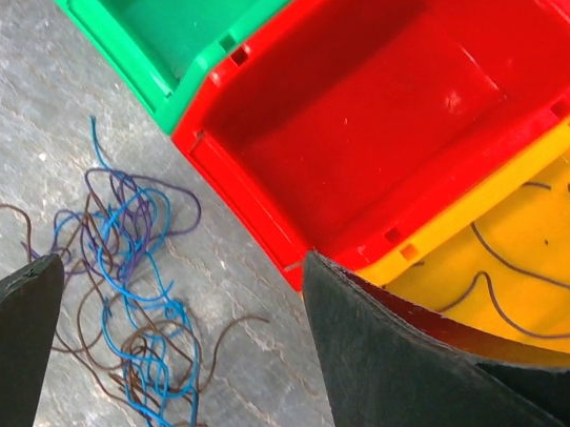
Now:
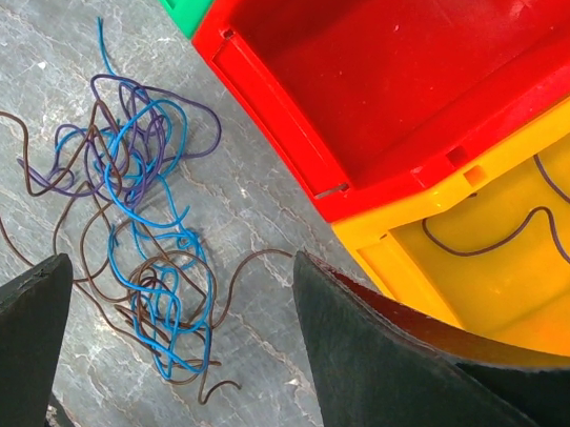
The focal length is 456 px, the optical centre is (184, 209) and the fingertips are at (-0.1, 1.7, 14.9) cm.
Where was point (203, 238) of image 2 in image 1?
[188, 307]
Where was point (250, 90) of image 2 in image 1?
[222, 179]
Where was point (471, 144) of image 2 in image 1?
[403, 225]
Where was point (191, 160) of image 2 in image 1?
[176, 237]
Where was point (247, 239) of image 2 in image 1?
[228, 307]
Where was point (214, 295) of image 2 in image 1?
[200, 360]
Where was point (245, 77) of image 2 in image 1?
[217, 168]
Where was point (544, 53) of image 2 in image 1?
[464, 143]
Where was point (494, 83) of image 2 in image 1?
[428, 167]
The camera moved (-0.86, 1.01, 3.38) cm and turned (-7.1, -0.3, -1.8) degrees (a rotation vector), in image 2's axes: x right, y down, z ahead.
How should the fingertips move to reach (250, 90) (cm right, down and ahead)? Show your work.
Match in image 1: (222, 179)
Lens distortion: small
With the camera's turn undone = (222, 179) rotated by (7.1, 0.3, 1.8) degrees = (227, 123)
Disparity in y = 123 − 90 = 33 px
Pixels from centre = 123 − 209 = -86 px
Depth = (focal length × move down − pixels from centre × move ahead) ÷ disparity = (456 × 1.01 − (-86) × 3.38) ÷ 33 = (460.56 − (-290.68)) ÷ 33 = 751.24 ÷ 33 = 22.8 cm
Right of the camera = (x − centre x) × depth ÷ focal length = (250 − 184) × 22.8 ÷ 456 = 3.3 cm
Down from the camera = (y − centre y) × depth ÷ focal length = (90 − 209) × 22.8 ÷ 456 = -6.0 cm
From the fingertips = (right, down, depth) − fingertips = (3.3, -6.0, 22.8) − (-0.1, 1.7, 14.9) = (3.4, -7.7, 7.9) cm
If I closed now, would that point be between the fingertips? no
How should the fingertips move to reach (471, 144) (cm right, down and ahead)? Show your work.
Match in image 1: (403, 225)
Lens distortion: small
With the camera's turn undone = (403, 225) rotated by (7.1, 0.3, 1.8) degrees = (407, 175)
Disparity in x = 407 − 471 = -64 px
Pixels from centre = 407 − 184 = 223 px
Depth = (focal length × move right − pixels from centre × move ahead) ÷ disparity = (456 × (-0.86) − 223 × 3.38) ÷ (-64) = (-392.16 − 753.74) ÷ (-64) = -1145.9 ÷ (-64) = 17.9 cm
Right of the camera = (x − centre x) × depth ÷ focal length = (471 − 184) × 17.9 ÷ 456 = 11.3 cm
Down from the camera = (y − centre y) × depth ÷ focal length = (144 − 209) × 17.9 ÷ 456 = -2.6 cm
From the fingertips = (right, down, depth) − fingertips = (11.3, -2.6, 17.9) − (-0.1, 1.7, 14.9) = (11.4, -4.3, 3.0) cm
If I closed now, would that point be between the fingertips? no
